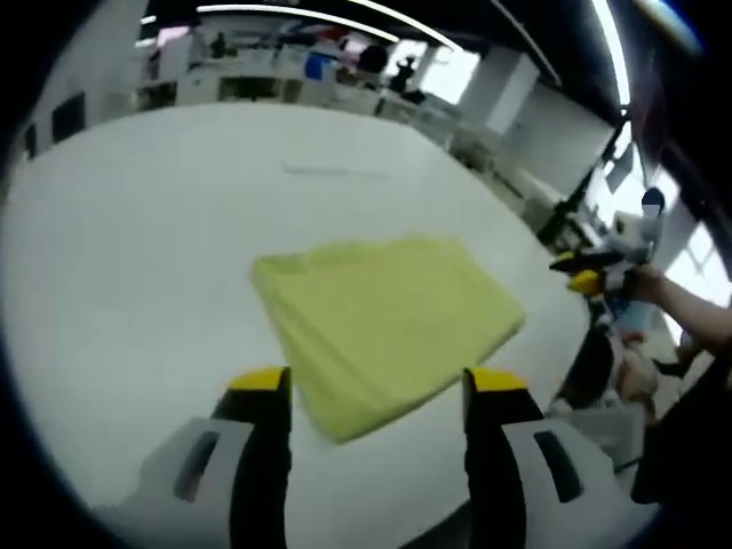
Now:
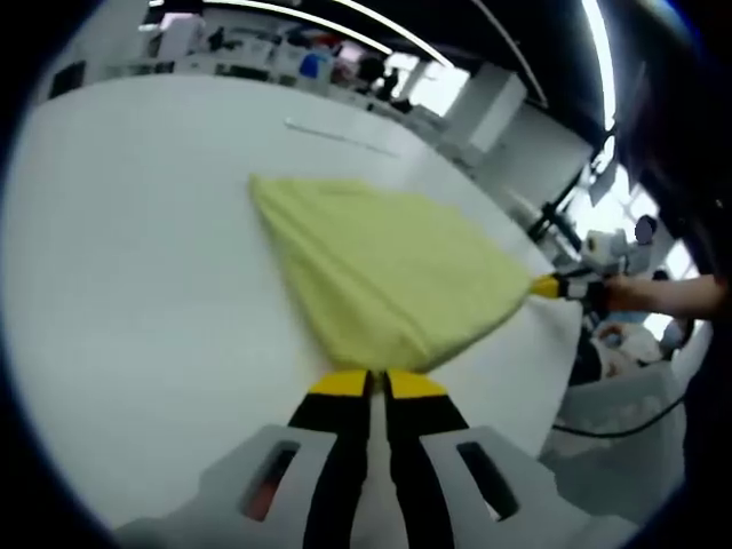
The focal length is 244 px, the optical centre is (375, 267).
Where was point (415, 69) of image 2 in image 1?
[425, 54]
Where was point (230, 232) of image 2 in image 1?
[247, 325]
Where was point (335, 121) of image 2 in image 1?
[338, 146]
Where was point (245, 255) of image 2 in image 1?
[261, 345]
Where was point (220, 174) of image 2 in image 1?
[229, 259]
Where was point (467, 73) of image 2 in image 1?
[477, 56]
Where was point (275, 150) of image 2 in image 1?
[275, 212]
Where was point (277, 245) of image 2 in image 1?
[283, 332]
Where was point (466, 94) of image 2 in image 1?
[478, 77]
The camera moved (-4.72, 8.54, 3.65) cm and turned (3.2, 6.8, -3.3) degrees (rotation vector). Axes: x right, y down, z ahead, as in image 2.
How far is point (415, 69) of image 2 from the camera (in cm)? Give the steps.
In image 1: (425, 54)
Lens distortion: too large to triangulate
Depth by eye ≈ 464.1 cm
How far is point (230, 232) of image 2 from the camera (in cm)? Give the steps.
In image 1: (247, 325)
Lens distortion: too large to triangulate
Depth by eye ≈ 15.5 cm
